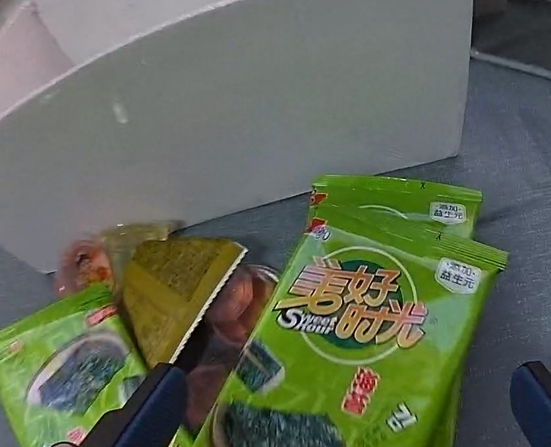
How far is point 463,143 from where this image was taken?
0.208 meters

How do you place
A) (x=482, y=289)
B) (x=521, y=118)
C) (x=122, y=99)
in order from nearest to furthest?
(x=482, y=289) < (x=122, y=99) < (x=521, y=118)

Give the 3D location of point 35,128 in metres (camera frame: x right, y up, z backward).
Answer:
(-0.106, 0.042, -0.152)

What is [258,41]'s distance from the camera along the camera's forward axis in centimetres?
13.7

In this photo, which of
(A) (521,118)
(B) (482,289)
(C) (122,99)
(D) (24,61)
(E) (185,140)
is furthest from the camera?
(D) (24,61)

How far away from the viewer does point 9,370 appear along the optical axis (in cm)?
14.7

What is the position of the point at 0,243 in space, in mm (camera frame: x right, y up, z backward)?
(-179, -9, -217)

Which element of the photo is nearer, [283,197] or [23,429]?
[23,429]

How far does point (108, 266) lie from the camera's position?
21.9 cm

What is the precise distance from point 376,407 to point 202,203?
0.140 meters

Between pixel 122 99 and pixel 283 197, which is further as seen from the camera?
pixel 283 197

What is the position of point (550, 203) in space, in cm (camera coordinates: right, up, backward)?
(14.1, 1.3, -17.5)

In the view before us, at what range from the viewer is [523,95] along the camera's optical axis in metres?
0.214

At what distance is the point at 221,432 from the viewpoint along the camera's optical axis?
4.83 inches

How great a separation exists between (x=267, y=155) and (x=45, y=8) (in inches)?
10.77

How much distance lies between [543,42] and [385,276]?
194 millimetres

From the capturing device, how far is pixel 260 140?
0.181m

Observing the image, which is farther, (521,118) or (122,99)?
(521,118)

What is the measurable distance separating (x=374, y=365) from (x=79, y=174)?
157mm

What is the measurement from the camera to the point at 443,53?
0.479ft

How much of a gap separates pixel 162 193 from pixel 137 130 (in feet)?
0.149

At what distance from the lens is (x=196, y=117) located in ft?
0.539
